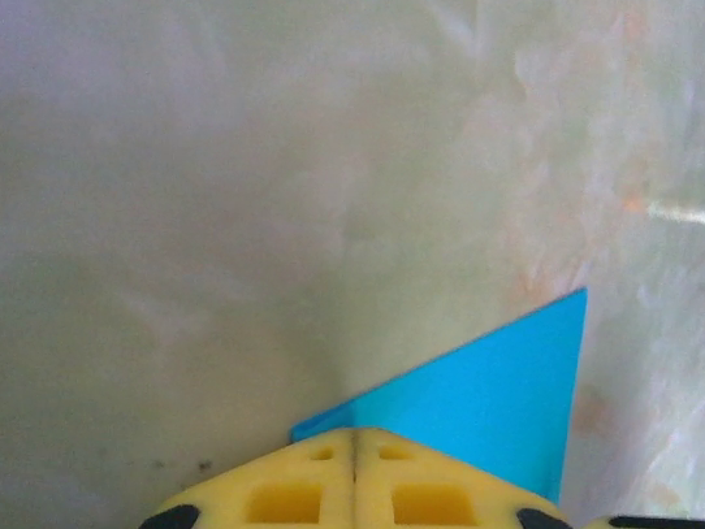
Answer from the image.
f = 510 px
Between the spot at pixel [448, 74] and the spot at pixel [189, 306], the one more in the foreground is the spot at pixel [189, 306].
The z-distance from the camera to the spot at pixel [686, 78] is 15.3 centimeters.
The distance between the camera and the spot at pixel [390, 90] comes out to 8.1 centimeters.
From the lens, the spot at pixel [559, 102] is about 11.2 centimeters away.
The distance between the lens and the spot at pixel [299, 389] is 8.4 centimeters.
